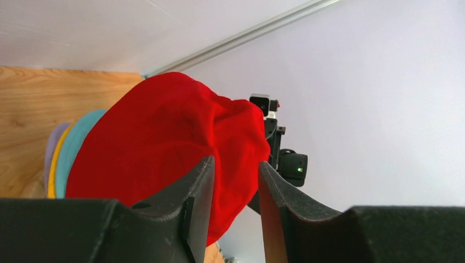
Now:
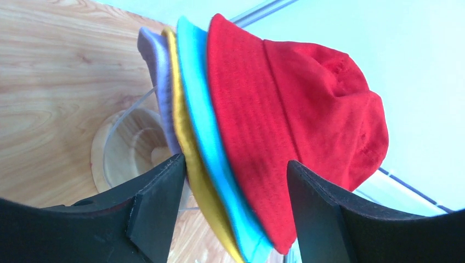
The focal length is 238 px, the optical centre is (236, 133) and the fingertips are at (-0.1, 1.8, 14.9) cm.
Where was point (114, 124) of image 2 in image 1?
[40, 181]
